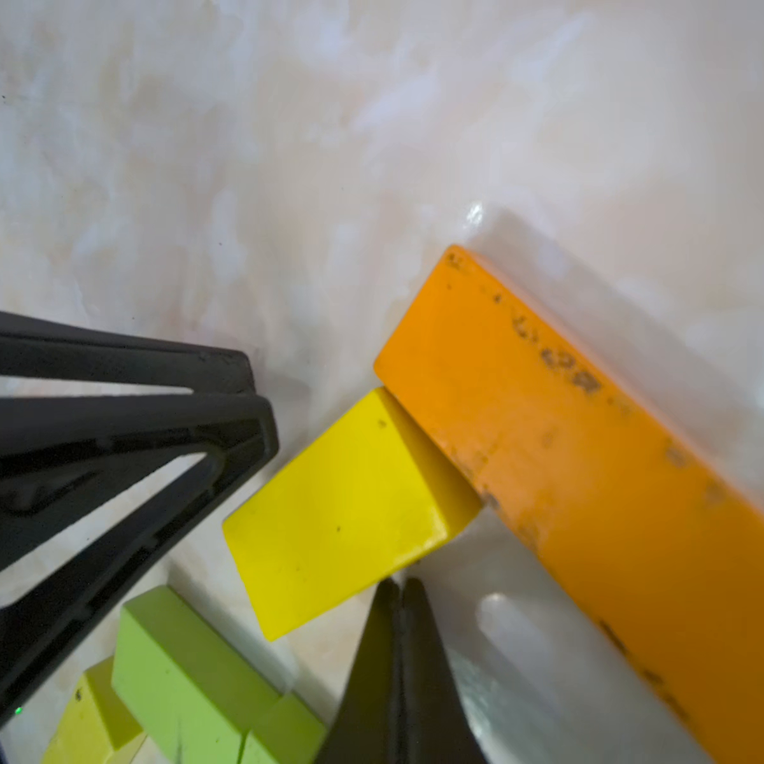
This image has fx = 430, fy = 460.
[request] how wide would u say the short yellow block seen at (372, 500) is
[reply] Roughly 3.0 centimetres
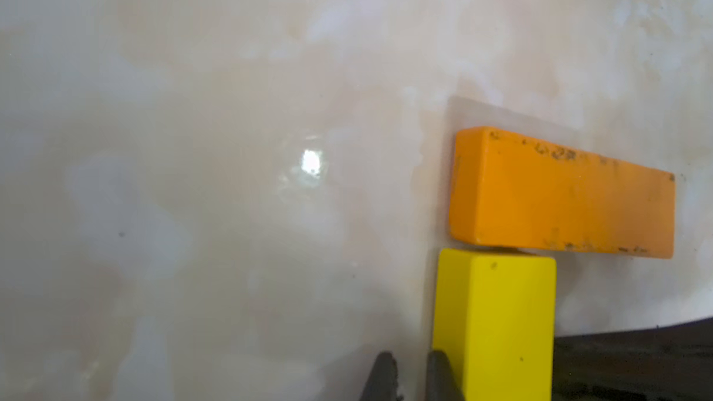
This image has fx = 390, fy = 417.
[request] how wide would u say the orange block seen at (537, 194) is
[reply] Roughly 2.7 centimetres
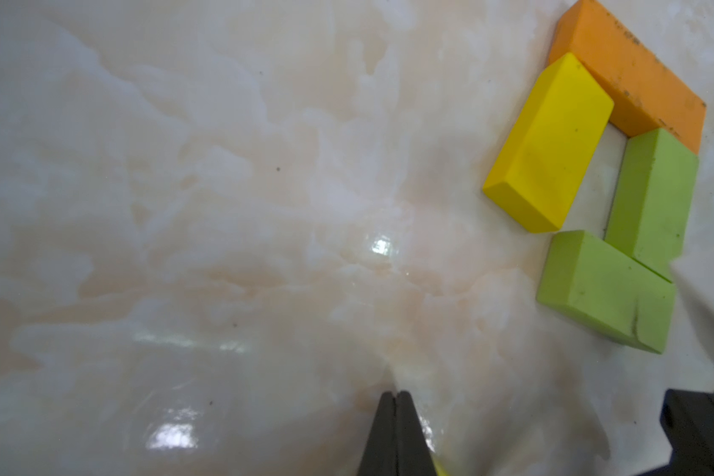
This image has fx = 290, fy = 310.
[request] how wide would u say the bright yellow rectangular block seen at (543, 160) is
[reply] Roughly 3.2 centimetres
